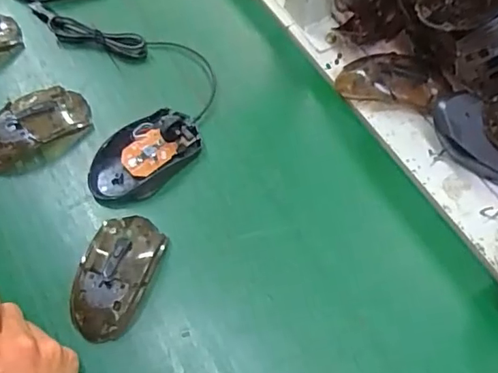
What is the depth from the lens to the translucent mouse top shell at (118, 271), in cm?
42.8
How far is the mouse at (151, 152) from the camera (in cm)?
47.7
